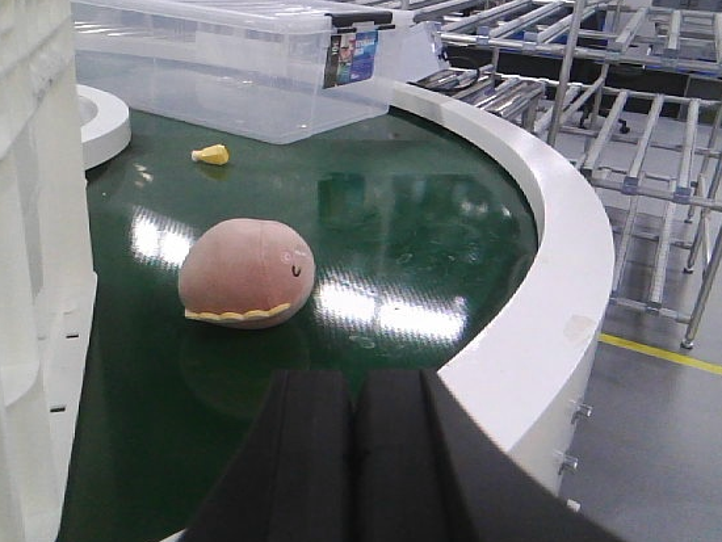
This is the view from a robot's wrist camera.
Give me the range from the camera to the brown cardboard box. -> This image doesn't seem to have a brown cardboard box in it.
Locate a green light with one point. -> No green light in view, so I can't say.
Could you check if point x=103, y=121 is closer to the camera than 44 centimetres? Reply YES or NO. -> NO
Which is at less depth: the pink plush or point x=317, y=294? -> The pink plush, I think.
